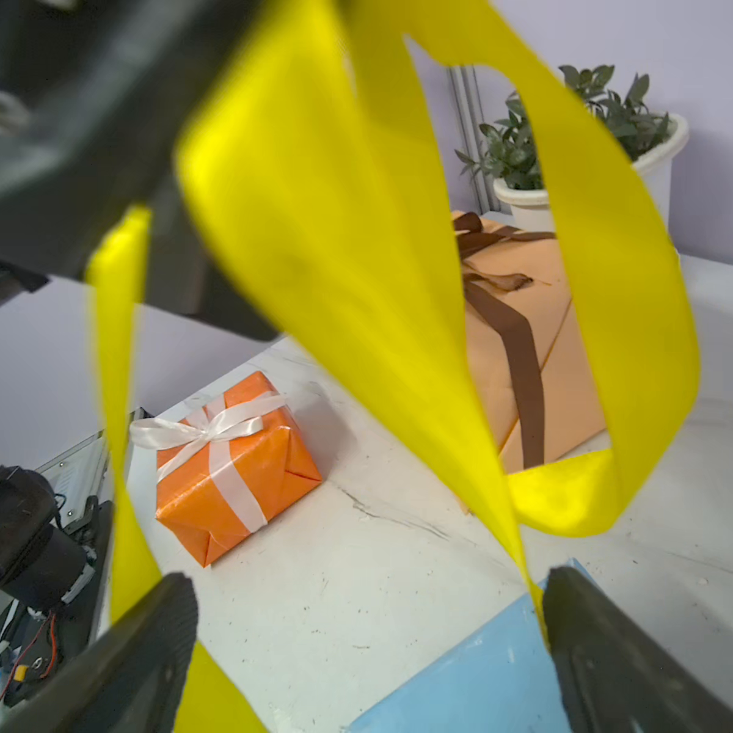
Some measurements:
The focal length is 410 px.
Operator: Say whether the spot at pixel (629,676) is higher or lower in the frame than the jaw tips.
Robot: lower
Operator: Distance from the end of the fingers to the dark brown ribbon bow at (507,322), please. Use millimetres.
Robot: 209
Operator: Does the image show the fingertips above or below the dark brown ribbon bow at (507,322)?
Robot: below
